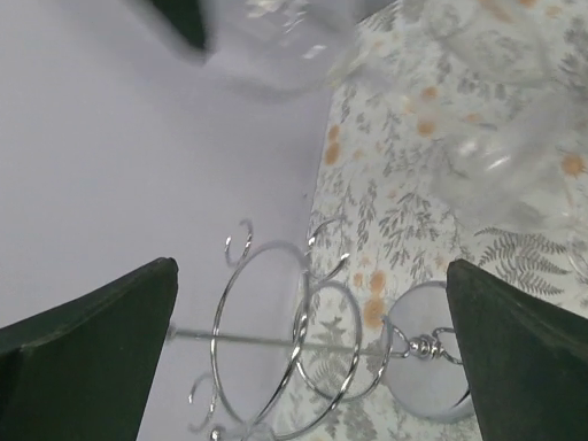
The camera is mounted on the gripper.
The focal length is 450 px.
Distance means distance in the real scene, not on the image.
The segment joining the spot at [130, 195] and the spot at [351, 163] has a length of 328 millimetres.
From the lens, the spot at [351, 163] is about 700 millimetres away.
The real-world distance between the spot at [207, 30] and the spot at [107, 346] is approximately 107 millimetres.
Of the spot at [207, 30] and the spot at [294, 192], the camera is farther from the spot at [294, 192].
The camera sees the spot at [248, 403] at a depth of 691 millimetres.
The depth gap between the spot at [107, 346] and the farther spot at [130, 195] is 510 millimetres.
Measured from the camera, the spot at [504, 254] is 446 millimetres away.
